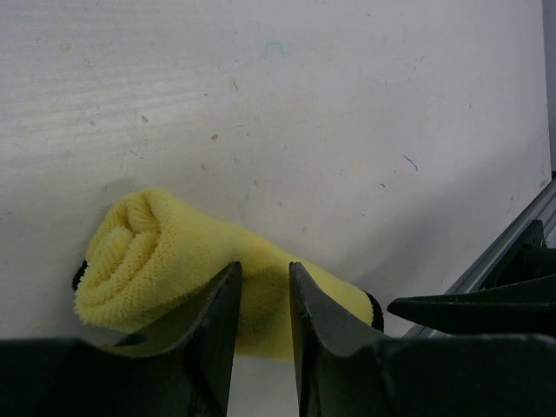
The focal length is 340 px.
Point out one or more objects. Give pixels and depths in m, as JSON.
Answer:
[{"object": "yellow towel", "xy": [148, 252], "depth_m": 0.121}]

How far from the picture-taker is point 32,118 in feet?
0.384

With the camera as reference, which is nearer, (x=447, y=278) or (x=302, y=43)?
(x=302, y=43)

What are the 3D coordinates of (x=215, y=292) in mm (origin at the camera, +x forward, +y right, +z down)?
(105, -21, 25)

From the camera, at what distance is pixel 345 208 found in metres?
0.226

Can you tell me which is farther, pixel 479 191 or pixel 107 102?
pixel 479 191

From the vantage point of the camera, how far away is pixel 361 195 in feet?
0.777

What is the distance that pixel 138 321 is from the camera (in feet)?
0.394

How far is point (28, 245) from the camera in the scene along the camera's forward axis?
4.60 inches

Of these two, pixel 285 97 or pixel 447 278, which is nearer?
pixel 285 97

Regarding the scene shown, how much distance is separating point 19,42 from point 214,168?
8.3 centimetres

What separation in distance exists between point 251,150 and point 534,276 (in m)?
0.415

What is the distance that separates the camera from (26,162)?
116 mm

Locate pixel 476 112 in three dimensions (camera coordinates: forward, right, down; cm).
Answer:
(36.2, 20.8, -10.7)

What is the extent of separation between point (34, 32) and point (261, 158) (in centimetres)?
10.4

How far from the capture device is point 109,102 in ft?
0.435

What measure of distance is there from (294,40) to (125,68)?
0.326 ft

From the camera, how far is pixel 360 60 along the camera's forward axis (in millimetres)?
233
